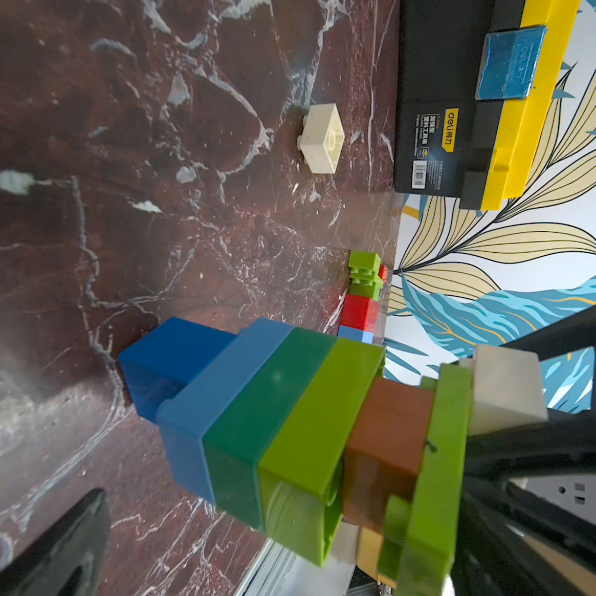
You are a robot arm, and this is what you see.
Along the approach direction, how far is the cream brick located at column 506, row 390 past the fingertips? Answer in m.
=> 0.029
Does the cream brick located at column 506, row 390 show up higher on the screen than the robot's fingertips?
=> yes
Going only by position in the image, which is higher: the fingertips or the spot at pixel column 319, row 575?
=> the fingertips
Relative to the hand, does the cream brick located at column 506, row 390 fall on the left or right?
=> right
